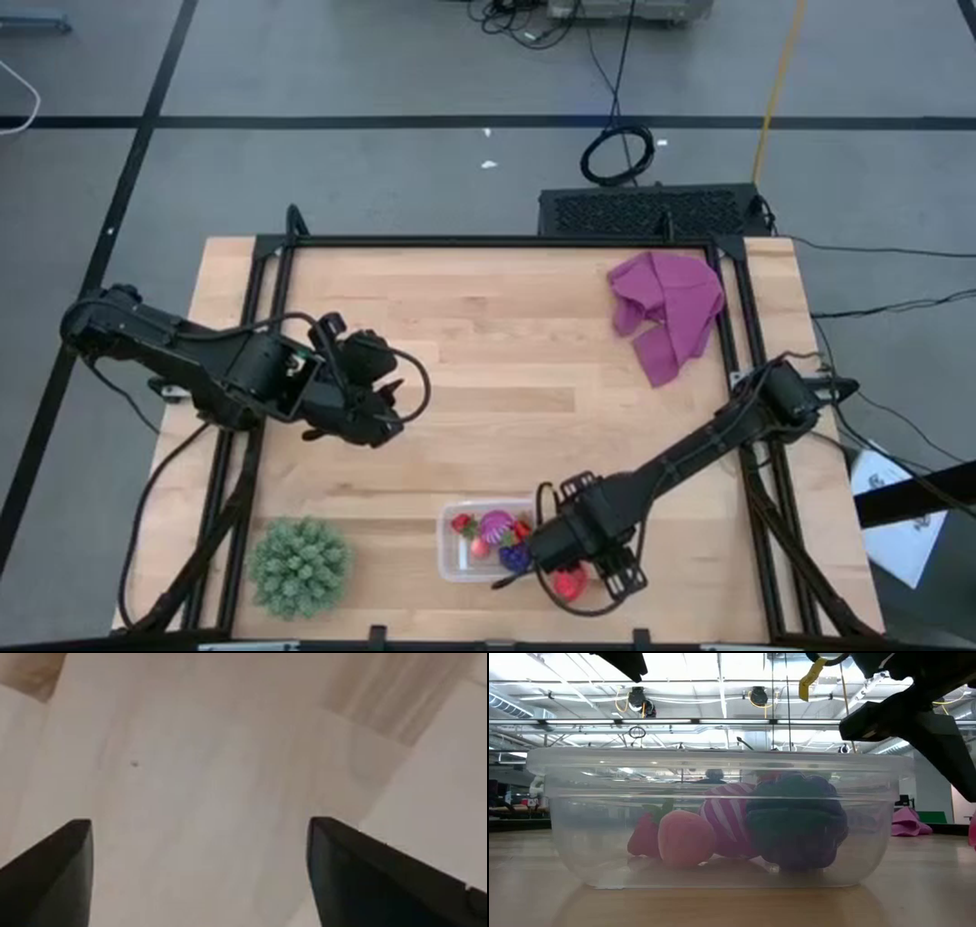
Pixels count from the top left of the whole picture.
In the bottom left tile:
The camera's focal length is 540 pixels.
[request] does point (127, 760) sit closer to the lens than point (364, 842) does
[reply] No.
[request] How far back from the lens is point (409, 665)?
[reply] 139 millimetres.
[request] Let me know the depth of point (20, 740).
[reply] 154 millimetres.
